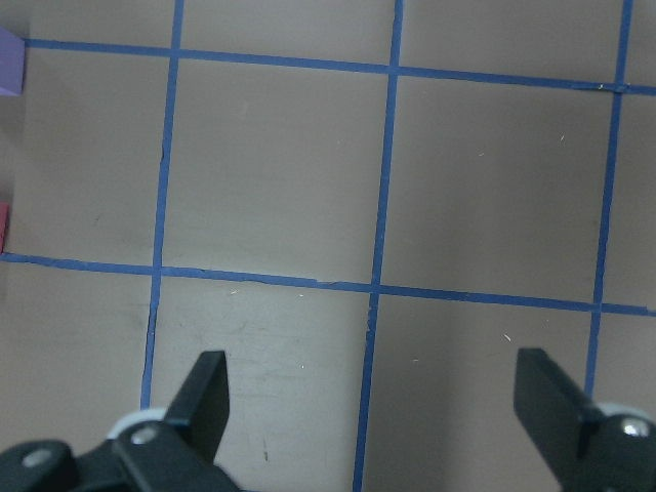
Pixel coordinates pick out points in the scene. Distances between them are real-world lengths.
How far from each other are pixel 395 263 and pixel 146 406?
314mm

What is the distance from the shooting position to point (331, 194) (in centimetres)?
52.0

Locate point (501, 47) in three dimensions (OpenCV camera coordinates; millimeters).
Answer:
(178, -212, 515)

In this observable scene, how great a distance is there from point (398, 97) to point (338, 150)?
85 mm

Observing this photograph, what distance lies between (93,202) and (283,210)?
0.207 m

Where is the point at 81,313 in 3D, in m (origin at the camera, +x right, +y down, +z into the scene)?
(-0.279, 0.075, 0.524)

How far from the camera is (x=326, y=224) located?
52.0cm

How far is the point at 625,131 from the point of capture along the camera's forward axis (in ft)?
1.689

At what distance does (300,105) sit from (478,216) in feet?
0.743

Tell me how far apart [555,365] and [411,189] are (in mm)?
400

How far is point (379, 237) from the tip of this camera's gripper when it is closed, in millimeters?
365

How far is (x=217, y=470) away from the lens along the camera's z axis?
7.9 centimetres

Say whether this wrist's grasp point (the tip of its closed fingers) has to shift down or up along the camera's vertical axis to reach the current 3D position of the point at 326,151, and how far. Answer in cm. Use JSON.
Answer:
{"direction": "up", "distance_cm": 14.0}

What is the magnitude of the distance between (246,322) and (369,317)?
0.134 meters

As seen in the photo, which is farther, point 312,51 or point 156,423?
point 312,51

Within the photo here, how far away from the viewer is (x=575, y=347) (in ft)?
1.699

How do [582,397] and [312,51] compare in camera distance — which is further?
[312,51]

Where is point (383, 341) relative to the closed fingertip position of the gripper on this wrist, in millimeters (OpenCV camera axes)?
(40, 67, 361)

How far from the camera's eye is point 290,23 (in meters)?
0.518

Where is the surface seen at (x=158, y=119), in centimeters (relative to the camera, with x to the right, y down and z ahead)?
(-19.3, -13.6, 52.1)

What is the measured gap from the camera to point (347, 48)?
518 millimetres

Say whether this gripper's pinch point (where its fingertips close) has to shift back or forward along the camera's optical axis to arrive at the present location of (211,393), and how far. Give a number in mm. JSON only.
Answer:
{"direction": "back", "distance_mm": 33}

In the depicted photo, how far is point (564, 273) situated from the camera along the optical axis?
1.697 feet

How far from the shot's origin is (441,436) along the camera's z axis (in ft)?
1.707

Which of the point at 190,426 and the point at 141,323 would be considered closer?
the point at 190,426
